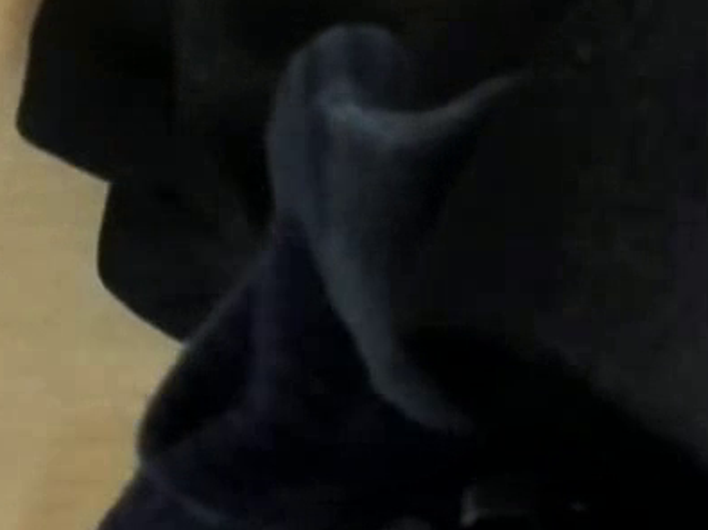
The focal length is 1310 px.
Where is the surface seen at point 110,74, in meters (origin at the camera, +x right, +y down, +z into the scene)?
(-0.052, -0.041, 0.290)

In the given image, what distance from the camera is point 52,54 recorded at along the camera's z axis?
29.2 cm

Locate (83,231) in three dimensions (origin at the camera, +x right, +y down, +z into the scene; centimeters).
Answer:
(-6.5, -0.8, 32.4)

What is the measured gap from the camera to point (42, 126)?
0.299 m

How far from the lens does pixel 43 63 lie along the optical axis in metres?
0.294

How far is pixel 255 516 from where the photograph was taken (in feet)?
0.461

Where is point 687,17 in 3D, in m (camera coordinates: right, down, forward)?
(0.027, -0.020, 0.106)

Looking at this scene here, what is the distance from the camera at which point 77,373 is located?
33.6 cm

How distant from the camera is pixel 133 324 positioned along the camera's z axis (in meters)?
0.331

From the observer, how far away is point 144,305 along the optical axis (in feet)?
1.024

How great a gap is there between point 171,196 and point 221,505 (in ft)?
0.533

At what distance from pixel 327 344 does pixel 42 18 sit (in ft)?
0.593

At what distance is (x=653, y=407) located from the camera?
0.332 ft

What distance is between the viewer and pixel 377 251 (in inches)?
4.85

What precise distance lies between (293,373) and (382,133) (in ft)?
0.093
